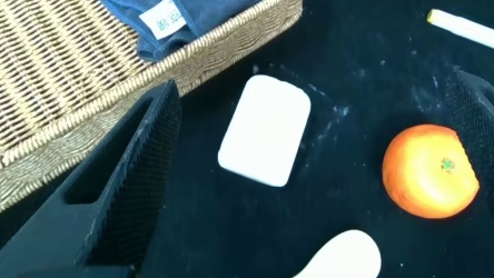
(1) Suppose the orange at (430, 179) is pushed on its right side, camera view. Does it slide toward the white soap bar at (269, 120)?
Solution: yes
(2) Of the two ends of the x-interval covering the white soap bar and the orange at (430, 179), which, left or right, is set by the orange at (430, 179)?
Solution: right
